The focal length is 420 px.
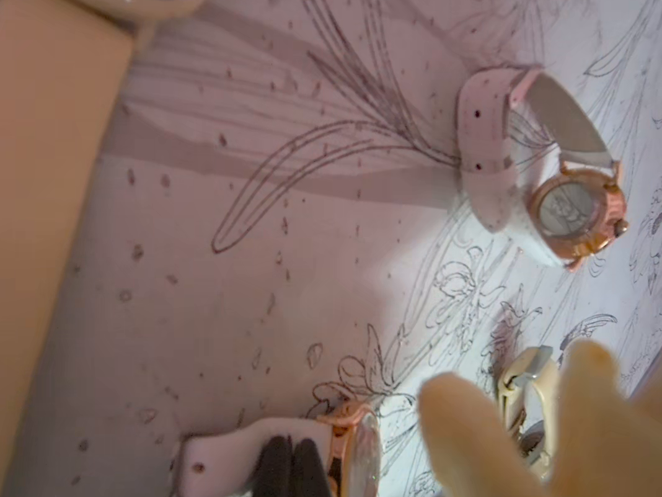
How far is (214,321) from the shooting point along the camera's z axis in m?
0.09

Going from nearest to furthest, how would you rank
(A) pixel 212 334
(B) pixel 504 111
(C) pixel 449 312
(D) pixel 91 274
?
(D) pixel 91 274 < (A) pixel 212 334 < (B) pixel 504 111 < (C) pixel 449 312

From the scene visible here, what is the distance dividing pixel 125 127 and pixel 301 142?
36 mm

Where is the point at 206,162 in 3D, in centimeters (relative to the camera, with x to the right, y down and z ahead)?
(-2.3, -1.5, 7.4)

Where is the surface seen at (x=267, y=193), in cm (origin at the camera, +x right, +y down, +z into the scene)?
(-1.4, -1.1, 8.5)

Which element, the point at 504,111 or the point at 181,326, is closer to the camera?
the point at 181,326

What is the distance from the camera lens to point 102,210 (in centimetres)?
6.4

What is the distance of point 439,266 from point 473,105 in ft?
0.16

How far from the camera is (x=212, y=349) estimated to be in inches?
3.41

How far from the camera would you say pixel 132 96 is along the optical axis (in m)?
0.06

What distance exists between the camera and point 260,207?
0.09m

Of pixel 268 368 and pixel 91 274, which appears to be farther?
pixel 268 368

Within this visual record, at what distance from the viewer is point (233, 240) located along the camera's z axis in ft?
0.27

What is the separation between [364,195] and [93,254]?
0.06 metres

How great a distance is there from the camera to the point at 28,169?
0.170ft

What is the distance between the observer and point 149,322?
0.246 ft

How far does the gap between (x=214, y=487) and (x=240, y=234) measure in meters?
0.05

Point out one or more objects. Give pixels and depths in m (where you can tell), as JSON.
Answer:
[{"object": "cloth", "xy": [651, 472]}, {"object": "white-strapped watch", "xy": [548, 171], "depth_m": 0.140}, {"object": "rose-gold case", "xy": [351, 466], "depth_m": 0.109}]
